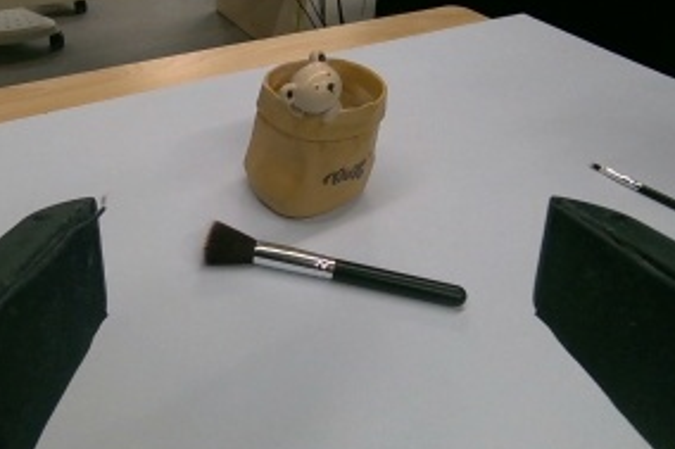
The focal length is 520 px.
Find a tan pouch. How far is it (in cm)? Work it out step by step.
Pixel: (310, 155)
Opposite edges: (255, 124), (373, 150)
Size in the image = √((373 - 255)² + (150 - 124)²) = 121 px
Physical size ≈ 7.5 cm
Distance = focal length × physical size / size in the image = 520 × 7.5 / 121 = 32.2 cm
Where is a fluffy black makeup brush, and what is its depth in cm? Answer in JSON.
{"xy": [234, 245], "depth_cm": 29.1}
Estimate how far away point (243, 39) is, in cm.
202.4
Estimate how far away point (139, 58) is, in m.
1.837
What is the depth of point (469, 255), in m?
0.317
